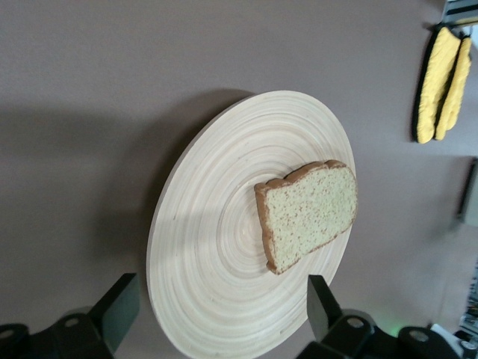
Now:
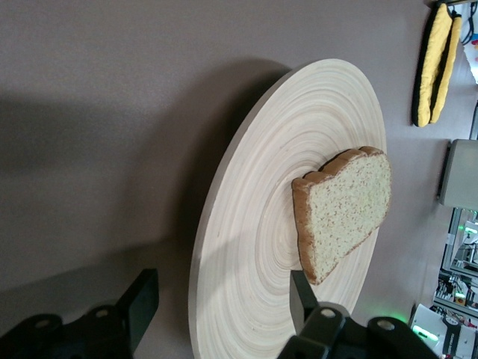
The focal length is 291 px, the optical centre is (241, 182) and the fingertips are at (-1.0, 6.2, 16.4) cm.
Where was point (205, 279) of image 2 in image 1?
[160, 248]
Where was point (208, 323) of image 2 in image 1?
[162, 281]
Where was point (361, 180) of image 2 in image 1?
[322, 189]
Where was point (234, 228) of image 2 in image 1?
[193, 217]
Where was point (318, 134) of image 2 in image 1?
[280, 148]
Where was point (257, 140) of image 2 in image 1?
[210, 151]
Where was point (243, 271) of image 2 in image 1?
[204, 252]
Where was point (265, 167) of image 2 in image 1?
[223, 172]
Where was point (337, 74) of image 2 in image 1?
[290, 101]
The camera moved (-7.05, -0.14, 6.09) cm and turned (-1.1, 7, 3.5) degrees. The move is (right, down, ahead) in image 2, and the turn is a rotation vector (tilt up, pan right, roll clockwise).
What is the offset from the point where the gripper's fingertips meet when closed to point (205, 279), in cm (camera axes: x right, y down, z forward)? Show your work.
Match in image 1: (160, 248)
Lens distortion: small
Corrected for the turn = (160, 248) rotated by (1.1, -7, -3.5) degrees = (125, 251)
Disparity in x = 125 - 205 = -80 px
Pixels from centre = 125 - 241 = -116 px
Depth = (focal length · move right - pixels from centre · move ahead) / disparity = (291 · (-7.05) - (-116) · 6.09) / (-80) = (-2051.55 - (-706.44)) / (-80) = -1345.11 / (-80) = 16.8 cm
Right of the camera = (x - centre x) · depth / focal length = (205 - 241) · 16.8 / 291 = -2.1 cm
Down from the camera = (y - centre y) · depth / focal length = (279 - 182) · 16.8 / 291 = 5.6 cm
Offset = (right, down, depth) - fingertips = (-2.1, 5.6, 16.8) - (-1.0, 6.2, 16.4) = (-1.1, -0.6, 0.4) cm
Between the fingers? yes
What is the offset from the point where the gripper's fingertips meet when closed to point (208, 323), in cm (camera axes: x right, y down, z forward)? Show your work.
Match in image 1: (162, 281)
Lens distortion: small
Corrected for the turn = (162, 281) rotated by (1.1, -7, -3.5) degrees = (129, 285)
Disparity in x = 129 - 208 = -79 px
Pixels from centre = 129 - 241 = -112 px
Depth = (focal length · move right - pixels from centre · move ahead) / disparity = (291 · (-7.05) - (-112) · 6.09) / (-79) = (-2051.55 - (-682.08)) / (-79) = -1369.47 / (-79) = 17.3 cm
Right of the camera = (x - centre x) · depth / focal length = (208 - 241) · 17.3 / 291 = -2.0 cm
Down from the camera = (y - centre y) · depth / focal length = (323 - 182) · 17.3 / 291 = 8.4 cm
Offset = (right, down, depth) - fingertips = (-2.0, 8.4, 17.3) - (-1.0, 6.2, 16.4) = (-1.0, 2.2, 0.9) cm
Between the fingers? no
